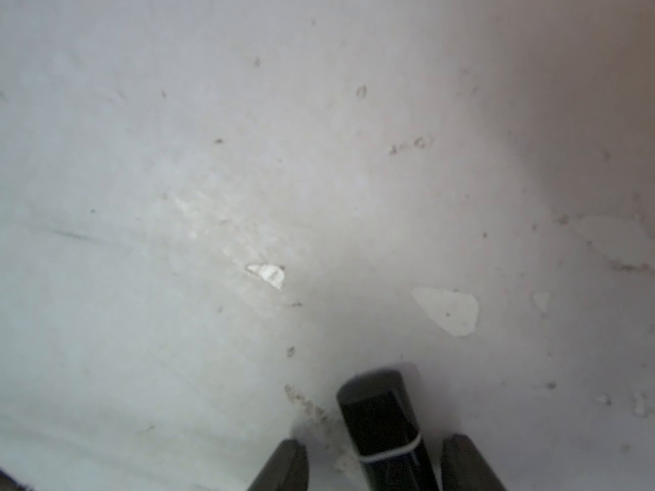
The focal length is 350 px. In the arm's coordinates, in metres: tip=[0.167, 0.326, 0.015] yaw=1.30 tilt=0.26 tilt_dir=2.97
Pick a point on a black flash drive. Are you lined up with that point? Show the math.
Black flash drive: at (393, 465)
Spot straight below the gripper: (372, 458)
Gap right in the image ~ 0.006 m
Gap up in the image ~ 0.005 m, after correcting for the viewing angle (in raw pixels, the point is below the landing spot)
Image right, in the arm's axes = (cos(yaw), sin(yaw)) = (cos(1.30), sin(1.30)) = (0.267, 0.964)
Image up, in the arm's axes = (-sin(yaw), cos(yaw)) = (-0.964, 0.267)
Move = gap right * image right + gap up * image up = 0.006 * (0.267, 0.964) + 0.005 * (-0.964, 0.267) = (-0.003, 0.007) m
New position = tip + move = (0.167, 0.326) + (-0.003, 0.007) = (0.164, 0.333) m
Length of the move = sqrt((-0.003)**2 + 0.007**2) = 0.008 m
Lined up (within 0.02 m)? 0.008 < 0.02, so yes
